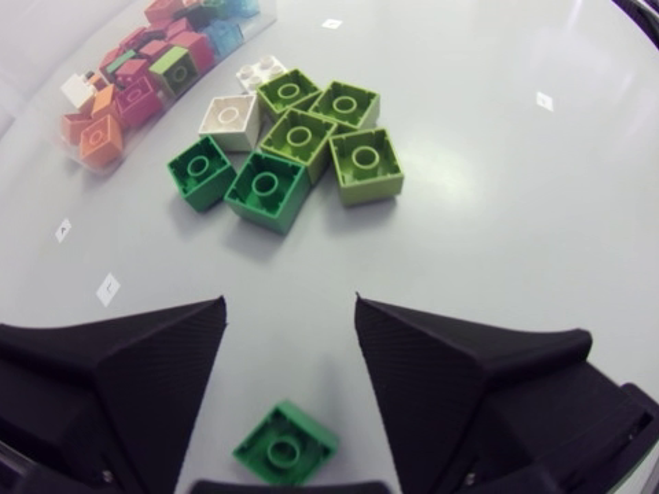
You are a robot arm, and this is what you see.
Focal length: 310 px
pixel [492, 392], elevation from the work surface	4 in
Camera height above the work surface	6 in
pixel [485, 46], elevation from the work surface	0 in
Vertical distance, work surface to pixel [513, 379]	4 in
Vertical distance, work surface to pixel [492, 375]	4 in
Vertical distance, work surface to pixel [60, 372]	4 in
